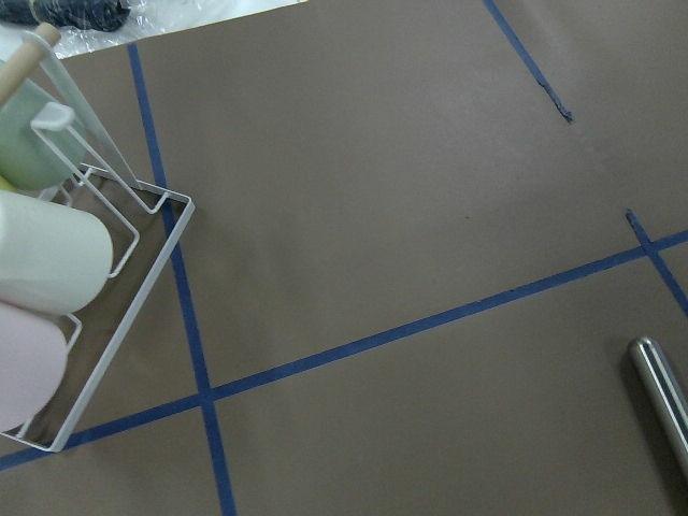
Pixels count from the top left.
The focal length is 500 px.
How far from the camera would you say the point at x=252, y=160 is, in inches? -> About 19.0 inches.
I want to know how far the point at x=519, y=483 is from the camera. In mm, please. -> Somewhere near 370 millimetres.
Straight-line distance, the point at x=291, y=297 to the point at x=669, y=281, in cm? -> 33.0 centimetres
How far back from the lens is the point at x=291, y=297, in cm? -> Estimated at 42.7 centimetres.
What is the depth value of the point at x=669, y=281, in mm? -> The point at x=669, y=281 sits about 438 millimetres away.
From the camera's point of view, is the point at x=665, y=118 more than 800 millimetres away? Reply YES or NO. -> NO
